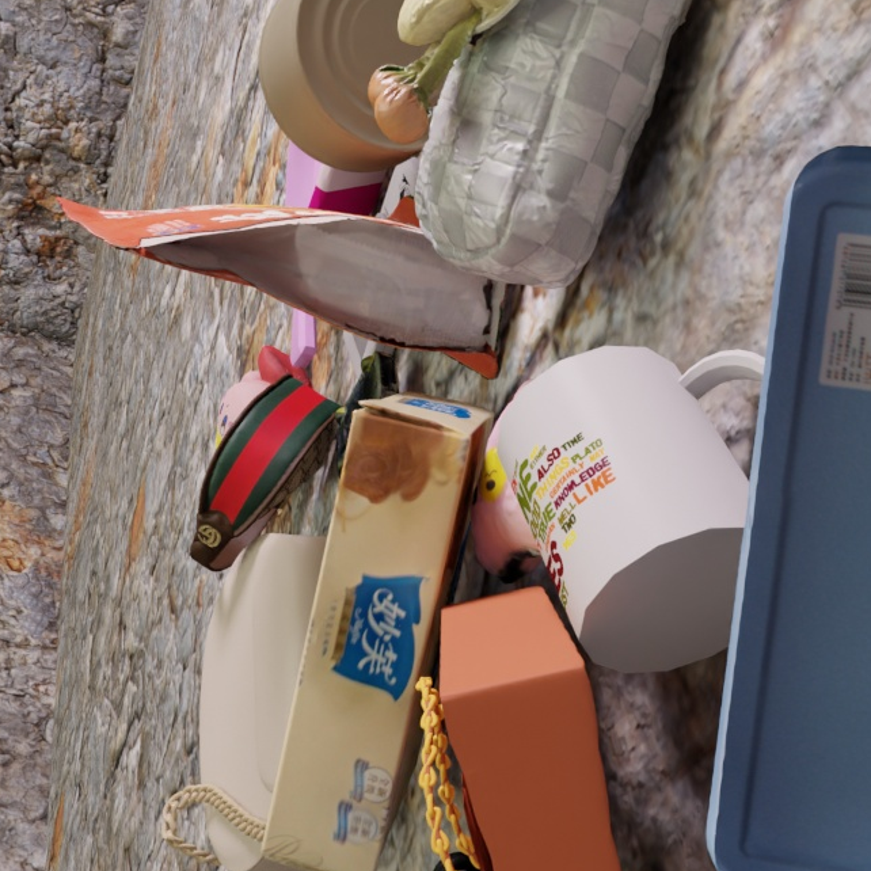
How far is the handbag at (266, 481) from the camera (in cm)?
88.3
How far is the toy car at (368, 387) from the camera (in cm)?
81.0
